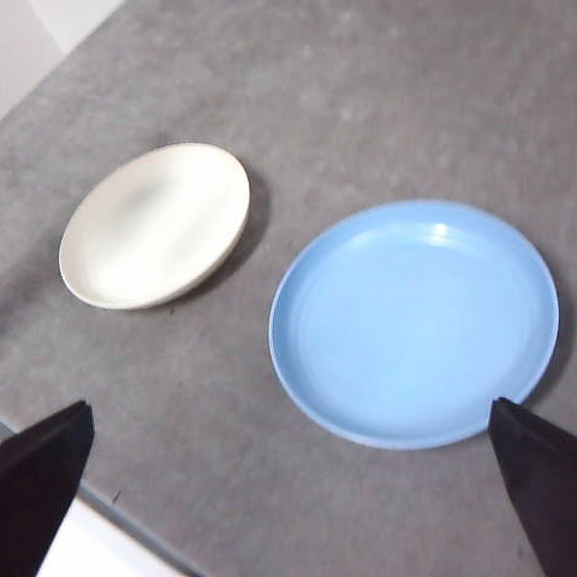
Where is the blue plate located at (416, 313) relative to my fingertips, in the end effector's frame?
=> 0.092m right, 0.090m down and 0.261m forward
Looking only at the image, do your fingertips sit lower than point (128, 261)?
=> yes
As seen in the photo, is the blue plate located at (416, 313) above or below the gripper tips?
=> above
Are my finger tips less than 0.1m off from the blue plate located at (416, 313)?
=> no
